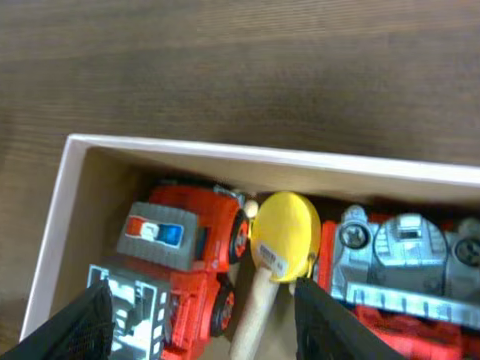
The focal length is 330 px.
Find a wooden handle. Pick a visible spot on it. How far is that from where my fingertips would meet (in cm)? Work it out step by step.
Where the fingertips would meet: at (193, 297), depth ~ 9.5 cm
Wooden handle: at (249, 331), depth ~ 18.7 cm
Forward = object depth - fingertip depth = 18.7 - 9.5 = 9.2 cm
Right of the fingertips ~ 3.2 cm
Down from the fingertips ~ 5.3 cm
Straight-line distance = sqrt(forward**2 + right**2 + down**2) = sqrt(9.2**2 + 3.2**2 + 5.3**2) = 11.1 cm
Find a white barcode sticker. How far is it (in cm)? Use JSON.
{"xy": [273, 260], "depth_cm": 17.8}
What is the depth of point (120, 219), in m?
0.182
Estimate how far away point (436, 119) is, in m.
0.188
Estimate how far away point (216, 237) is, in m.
0.174
